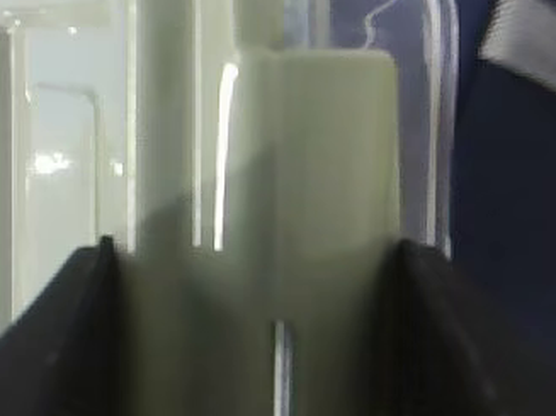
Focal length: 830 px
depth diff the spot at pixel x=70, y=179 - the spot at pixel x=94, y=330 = 3.2 centimetres.
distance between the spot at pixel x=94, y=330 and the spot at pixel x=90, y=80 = 3.9 centimetres.
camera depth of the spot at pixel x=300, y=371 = 10.3 centimetres.
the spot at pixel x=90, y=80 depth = 11.8 centimetres.
